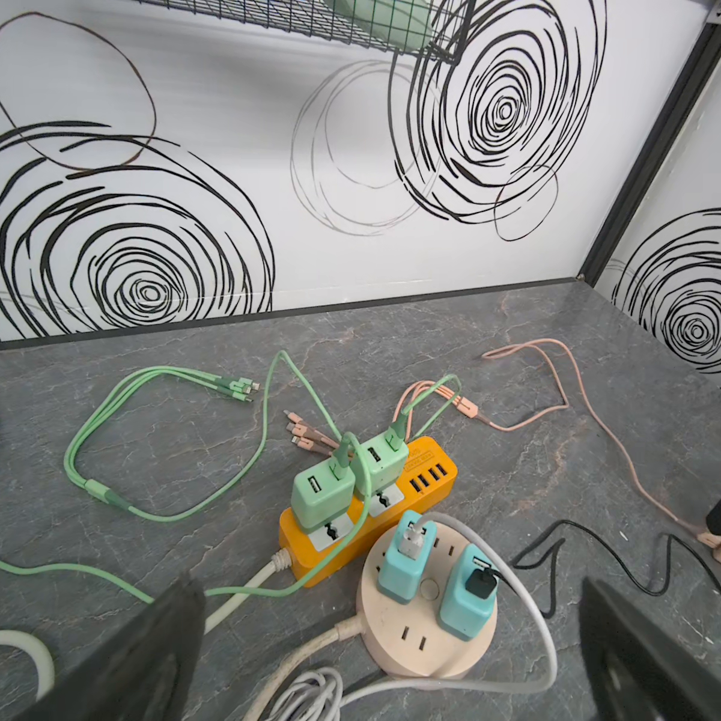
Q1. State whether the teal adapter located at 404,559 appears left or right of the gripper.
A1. right

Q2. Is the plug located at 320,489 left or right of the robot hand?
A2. left

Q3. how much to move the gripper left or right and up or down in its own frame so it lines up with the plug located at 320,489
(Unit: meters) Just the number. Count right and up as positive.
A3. -0.05, -0.11

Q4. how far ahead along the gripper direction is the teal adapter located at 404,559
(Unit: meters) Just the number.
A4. 0.12

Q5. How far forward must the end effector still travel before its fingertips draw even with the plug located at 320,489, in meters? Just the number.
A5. 0.15

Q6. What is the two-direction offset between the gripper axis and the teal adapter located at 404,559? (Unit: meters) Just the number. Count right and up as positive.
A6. 0.01, -0.13

